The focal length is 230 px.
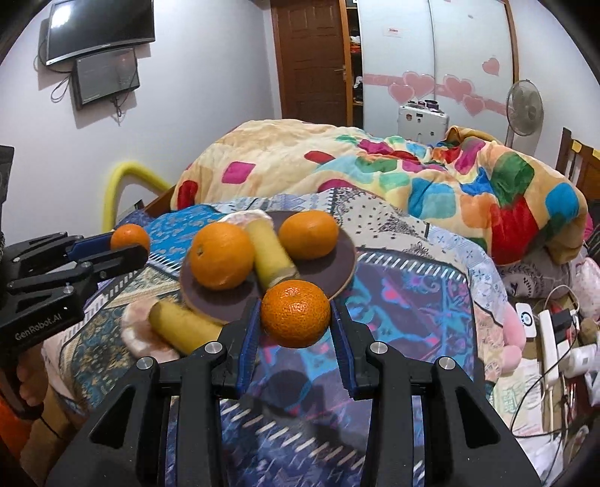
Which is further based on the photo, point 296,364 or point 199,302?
point 199,302

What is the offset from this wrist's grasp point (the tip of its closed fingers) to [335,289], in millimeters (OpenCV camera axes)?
(36, -1, 71)

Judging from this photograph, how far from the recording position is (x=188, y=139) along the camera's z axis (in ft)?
4.64

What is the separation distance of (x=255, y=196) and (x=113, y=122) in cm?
109.6

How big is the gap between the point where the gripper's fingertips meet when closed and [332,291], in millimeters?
78

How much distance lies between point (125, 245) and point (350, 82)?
205.3 centimetres

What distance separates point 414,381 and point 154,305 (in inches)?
7.89

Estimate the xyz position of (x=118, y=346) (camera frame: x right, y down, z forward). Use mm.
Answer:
(-183, 103, 176)

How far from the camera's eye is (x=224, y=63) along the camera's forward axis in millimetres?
1471

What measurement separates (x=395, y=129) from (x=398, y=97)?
0.29 m

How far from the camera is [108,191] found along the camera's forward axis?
92.8 cm

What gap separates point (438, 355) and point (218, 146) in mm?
817

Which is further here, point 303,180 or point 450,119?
point 450,119

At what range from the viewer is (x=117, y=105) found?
0.81 m

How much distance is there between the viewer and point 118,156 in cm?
94.4

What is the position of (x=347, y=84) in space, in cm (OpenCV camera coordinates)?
(45.5, -137.0, 154.0)

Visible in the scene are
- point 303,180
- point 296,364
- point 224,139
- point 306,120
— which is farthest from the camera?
point 306,120

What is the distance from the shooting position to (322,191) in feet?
1.49

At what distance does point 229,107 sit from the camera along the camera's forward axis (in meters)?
1.73

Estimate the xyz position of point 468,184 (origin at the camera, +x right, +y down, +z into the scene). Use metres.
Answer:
(0.514, -0.190, 0.520)

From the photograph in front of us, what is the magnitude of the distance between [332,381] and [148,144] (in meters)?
1.52

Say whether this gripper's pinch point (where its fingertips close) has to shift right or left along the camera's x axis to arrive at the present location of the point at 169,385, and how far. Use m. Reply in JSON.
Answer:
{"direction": "left", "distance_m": 0.043}

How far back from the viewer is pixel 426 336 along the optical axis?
169 millimetres

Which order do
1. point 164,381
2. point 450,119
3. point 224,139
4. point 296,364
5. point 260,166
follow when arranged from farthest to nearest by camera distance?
point 450,119 > point 224,139 > point 260,166 > point 296,364 > point 164,381

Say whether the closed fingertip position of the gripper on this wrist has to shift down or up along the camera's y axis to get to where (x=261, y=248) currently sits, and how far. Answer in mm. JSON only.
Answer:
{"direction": "up", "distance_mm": 36}

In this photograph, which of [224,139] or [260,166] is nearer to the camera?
[260,166]

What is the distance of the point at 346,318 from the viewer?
98 mm
